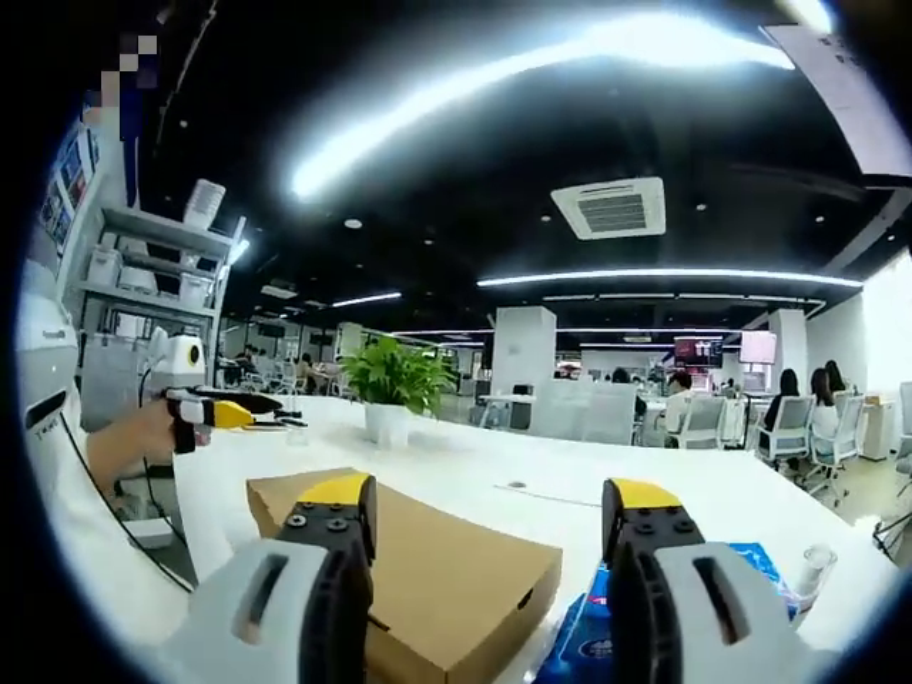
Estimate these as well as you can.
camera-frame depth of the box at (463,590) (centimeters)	15
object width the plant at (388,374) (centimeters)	17
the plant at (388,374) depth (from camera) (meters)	0.83
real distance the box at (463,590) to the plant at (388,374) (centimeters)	74
